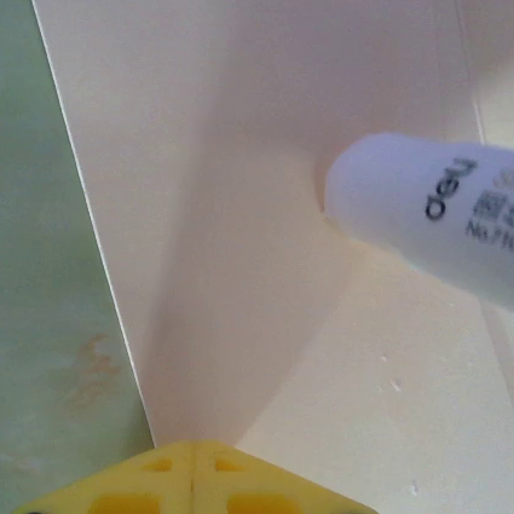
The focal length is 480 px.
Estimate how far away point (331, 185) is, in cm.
10.5
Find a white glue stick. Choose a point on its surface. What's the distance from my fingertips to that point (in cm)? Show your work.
Where the fingertips would meet: pixel (192, 437), depth ≈ 9.5 cm
White glue stick: pixel (479, 215), depth ≈ 7.5 cm
Ahead = object depth − fingertip depth = 7.5 − 9.5 = -2.0 cm
Right of the fingertips ≈ 4.5 cm
Down from the fingertips ≈ -4.1 cm
Total distance = √(ahead² + right² + down²) = √((-2.0)² + 4.5² + (-4.1)²) = 6.4 cm
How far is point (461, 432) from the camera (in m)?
0.12
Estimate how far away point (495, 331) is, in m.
0.13
